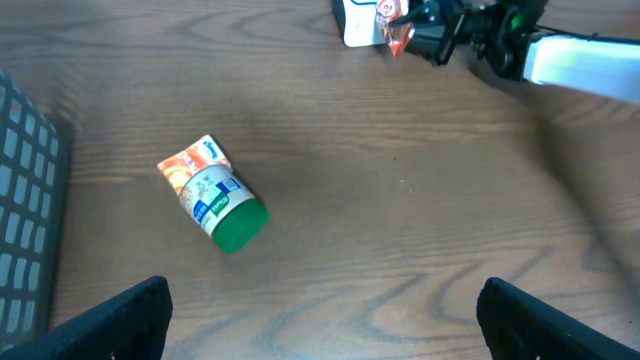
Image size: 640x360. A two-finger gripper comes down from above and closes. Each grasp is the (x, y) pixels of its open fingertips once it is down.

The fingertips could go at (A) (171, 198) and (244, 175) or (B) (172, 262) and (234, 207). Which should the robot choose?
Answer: A

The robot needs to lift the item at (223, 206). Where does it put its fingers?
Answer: [[193, 234], [251, 183]]

